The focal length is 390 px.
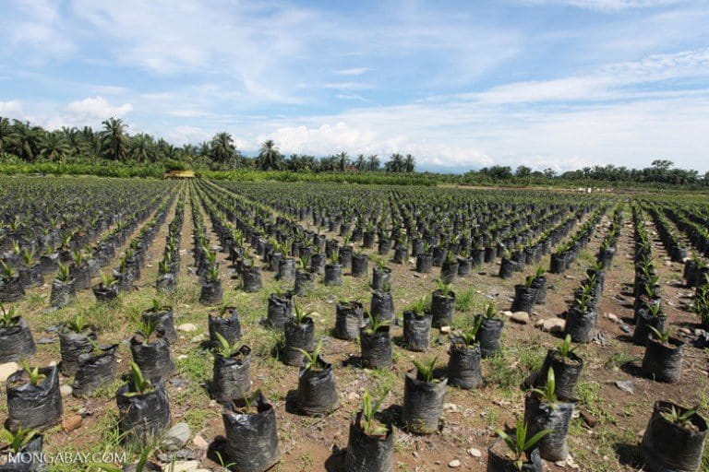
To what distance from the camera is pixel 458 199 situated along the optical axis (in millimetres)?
27828

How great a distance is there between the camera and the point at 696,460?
10.7ft

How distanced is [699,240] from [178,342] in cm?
1712

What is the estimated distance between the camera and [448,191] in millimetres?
38625

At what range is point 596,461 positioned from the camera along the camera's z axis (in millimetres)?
3531

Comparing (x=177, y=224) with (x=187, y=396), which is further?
(x=177, y=224)

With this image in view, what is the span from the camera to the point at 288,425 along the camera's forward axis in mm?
3861

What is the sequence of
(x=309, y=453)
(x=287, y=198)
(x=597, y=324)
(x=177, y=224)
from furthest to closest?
1. (x=287, y=198)
2. (x=177, y=224)
3. (x=597, y=324)
4. (x=309, y=453)

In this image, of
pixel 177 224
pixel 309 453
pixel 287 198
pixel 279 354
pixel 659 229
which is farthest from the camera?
pixel 287 198

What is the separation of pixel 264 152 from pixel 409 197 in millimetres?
54371

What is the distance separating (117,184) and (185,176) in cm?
2098

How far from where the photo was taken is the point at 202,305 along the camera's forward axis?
6871 millimetres

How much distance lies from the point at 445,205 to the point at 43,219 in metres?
19.4

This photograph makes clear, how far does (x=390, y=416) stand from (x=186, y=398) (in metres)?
2.21

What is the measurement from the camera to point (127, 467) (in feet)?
9.14

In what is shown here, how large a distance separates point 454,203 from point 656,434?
73.3ft

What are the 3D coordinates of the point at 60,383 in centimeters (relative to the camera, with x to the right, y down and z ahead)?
(-334, 167, 439)

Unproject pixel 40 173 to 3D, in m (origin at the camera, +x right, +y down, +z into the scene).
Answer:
(-36.26, -7.19, 44.59)

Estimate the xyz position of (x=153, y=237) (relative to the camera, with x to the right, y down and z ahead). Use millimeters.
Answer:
(-6610, 46, 12727)

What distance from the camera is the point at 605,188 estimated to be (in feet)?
205

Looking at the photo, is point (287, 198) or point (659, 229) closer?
point (659, 229)

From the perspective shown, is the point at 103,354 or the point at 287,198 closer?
the point at 103,354

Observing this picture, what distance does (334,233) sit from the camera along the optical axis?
15828 mm
